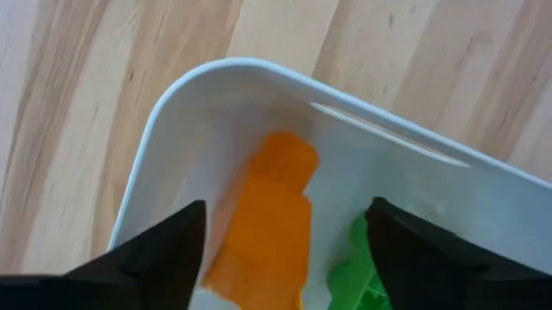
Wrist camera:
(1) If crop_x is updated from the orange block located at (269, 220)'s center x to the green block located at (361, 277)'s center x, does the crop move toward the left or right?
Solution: Right
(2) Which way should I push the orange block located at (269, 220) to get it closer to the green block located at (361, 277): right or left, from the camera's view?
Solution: Right
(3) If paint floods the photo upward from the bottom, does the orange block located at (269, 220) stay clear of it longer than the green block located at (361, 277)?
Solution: Yes
